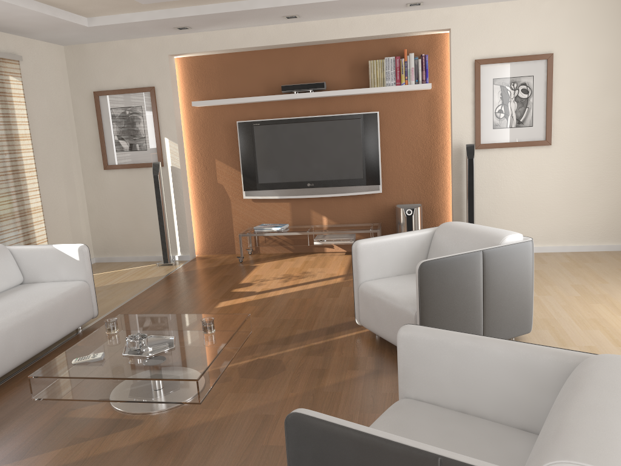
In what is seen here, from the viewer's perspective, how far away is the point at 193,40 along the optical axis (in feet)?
19.0

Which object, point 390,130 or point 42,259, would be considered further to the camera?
point 390,130

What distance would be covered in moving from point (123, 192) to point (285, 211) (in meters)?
1.91

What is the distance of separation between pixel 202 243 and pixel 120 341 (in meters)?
3.48

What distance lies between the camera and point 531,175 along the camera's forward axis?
5.50 m

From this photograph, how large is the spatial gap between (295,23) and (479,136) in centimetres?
223

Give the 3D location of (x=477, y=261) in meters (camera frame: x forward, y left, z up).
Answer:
(3.16, -0.98, -0.17)

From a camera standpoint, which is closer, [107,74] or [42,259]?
[42,259]

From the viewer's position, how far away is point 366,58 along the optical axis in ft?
19.0

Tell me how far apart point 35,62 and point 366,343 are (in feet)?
14.9

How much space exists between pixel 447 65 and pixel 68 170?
14.2 ft

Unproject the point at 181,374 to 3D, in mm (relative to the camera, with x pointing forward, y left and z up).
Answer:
(2598, 623, -684)

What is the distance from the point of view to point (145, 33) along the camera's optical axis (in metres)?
5.65

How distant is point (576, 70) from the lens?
5.24m

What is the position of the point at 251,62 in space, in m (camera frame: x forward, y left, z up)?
(5.99, 0.65, 1.90)

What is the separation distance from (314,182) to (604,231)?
3063 millimetres

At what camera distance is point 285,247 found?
6.35 m

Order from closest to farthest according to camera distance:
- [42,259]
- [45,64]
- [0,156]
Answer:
[42,259]
[0,156]
[45,64]

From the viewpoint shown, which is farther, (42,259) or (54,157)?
(54,157)

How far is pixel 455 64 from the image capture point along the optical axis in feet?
17.7

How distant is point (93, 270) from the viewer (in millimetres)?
6121

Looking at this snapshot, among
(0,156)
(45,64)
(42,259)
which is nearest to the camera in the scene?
(42,259)

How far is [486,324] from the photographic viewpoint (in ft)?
10.7
